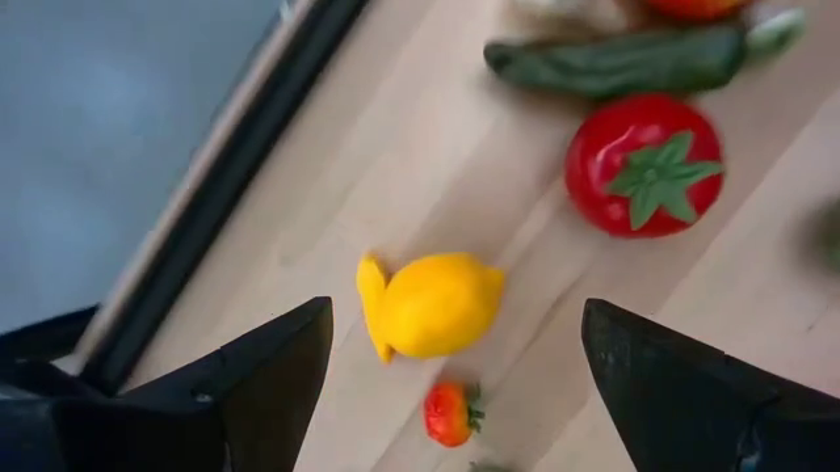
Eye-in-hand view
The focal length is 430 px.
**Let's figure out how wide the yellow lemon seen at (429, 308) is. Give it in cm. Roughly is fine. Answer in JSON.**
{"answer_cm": 5}

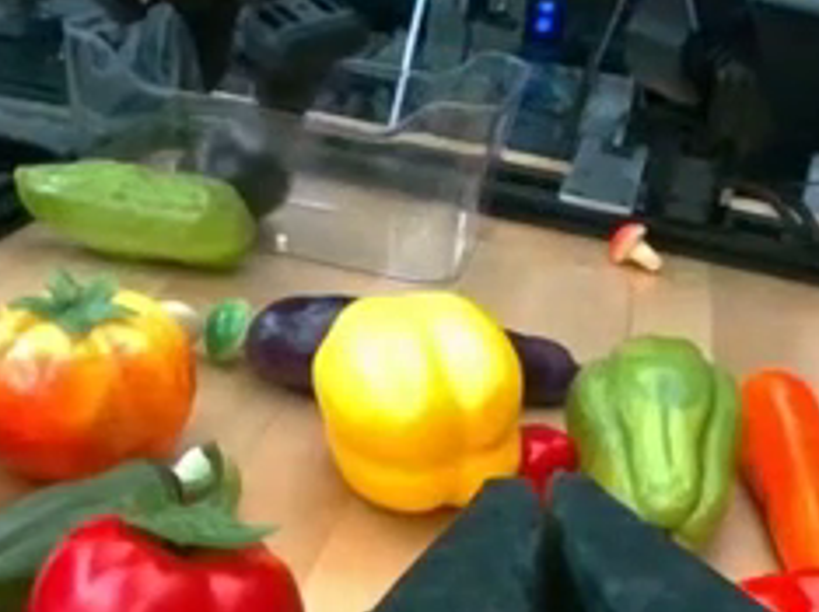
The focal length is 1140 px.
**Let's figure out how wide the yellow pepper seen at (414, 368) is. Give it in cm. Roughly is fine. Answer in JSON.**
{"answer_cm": 7}

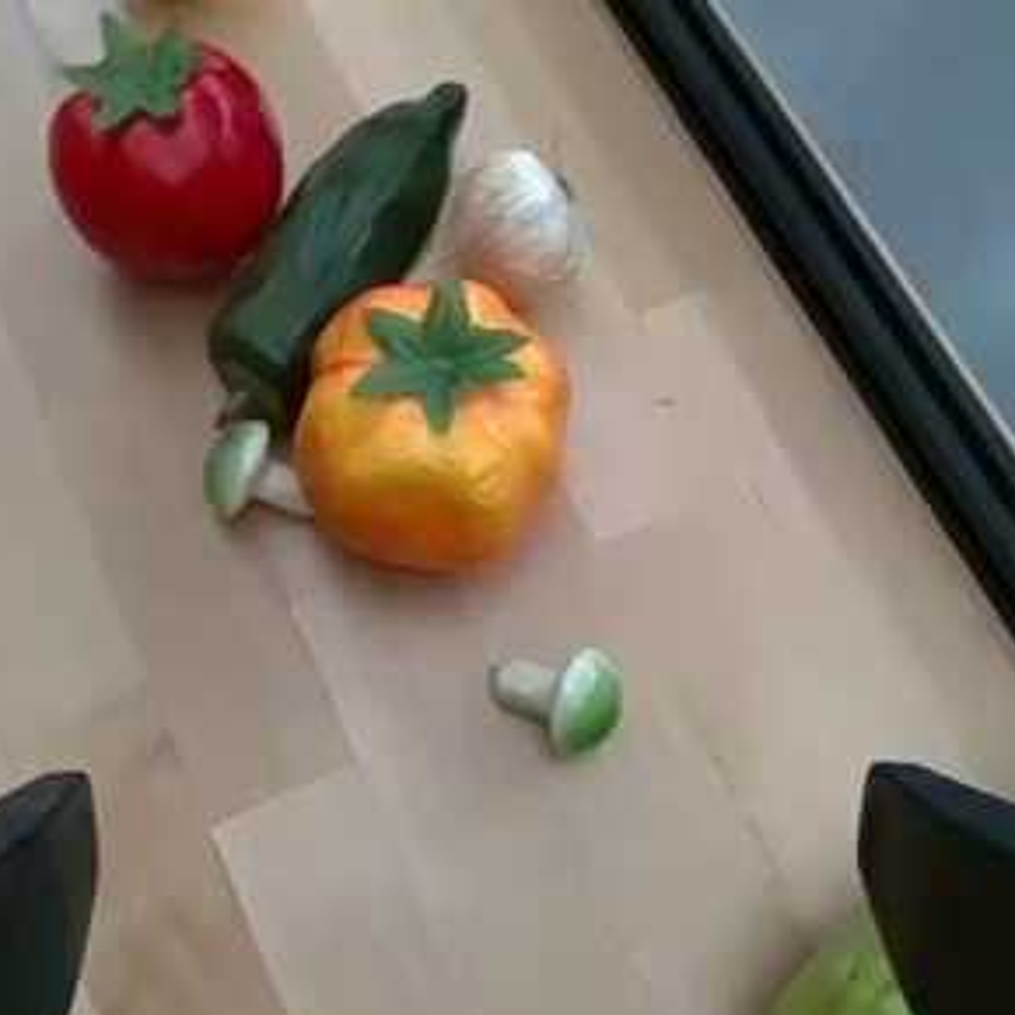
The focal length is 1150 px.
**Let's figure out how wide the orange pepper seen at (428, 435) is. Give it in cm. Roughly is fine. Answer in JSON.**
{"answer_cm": 7}

